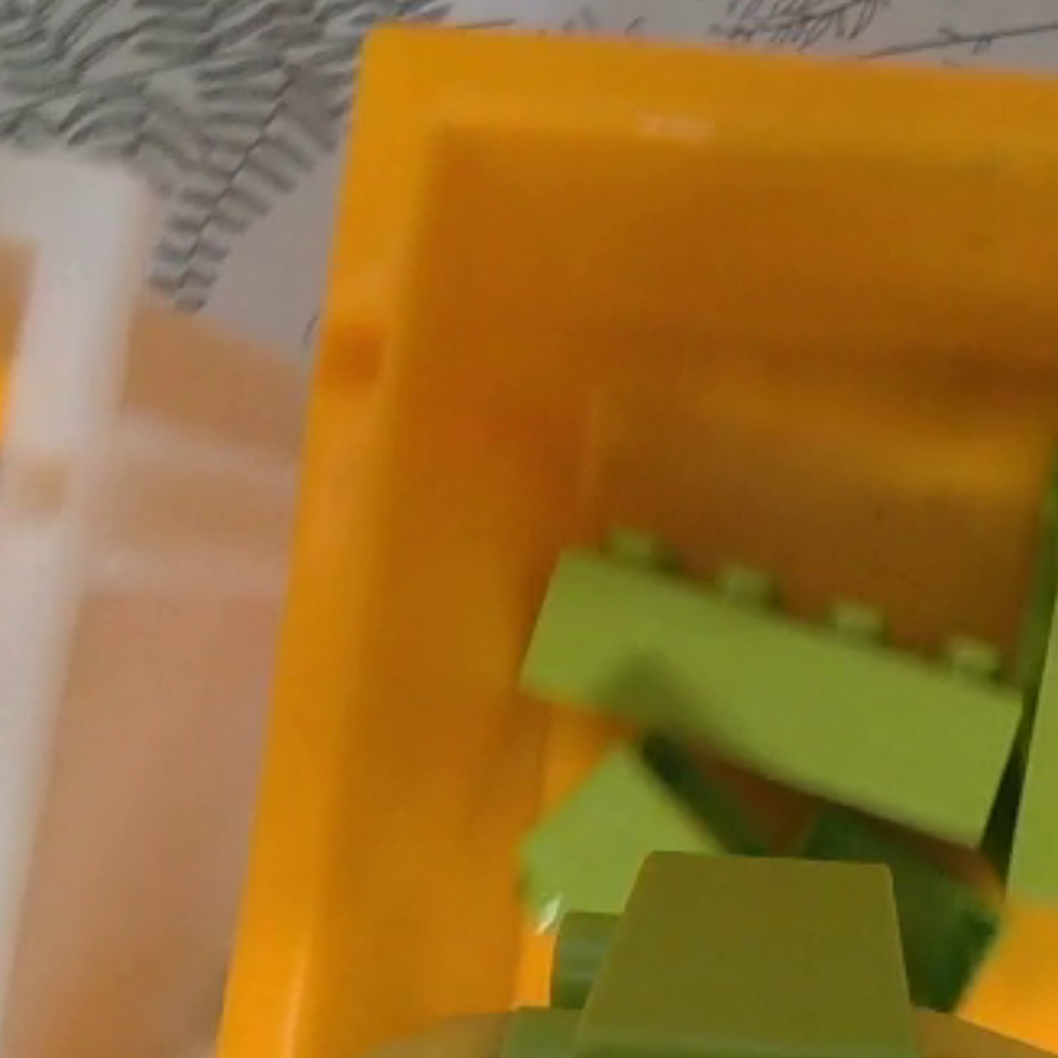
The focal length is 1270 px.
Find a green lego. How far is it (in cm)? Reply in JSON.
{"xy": [897, 736], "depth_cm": 16.0}
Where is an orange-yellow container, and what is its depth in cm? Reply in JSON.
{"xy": [787, 315], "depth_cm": 17.3}
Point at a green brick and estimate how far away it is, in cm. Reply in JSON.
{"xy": [745, 1033], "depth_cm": 6.4}
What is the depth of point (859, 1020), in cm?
6.6
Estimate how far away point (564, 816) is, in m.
0.153
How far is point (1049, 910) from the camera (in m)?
0.187
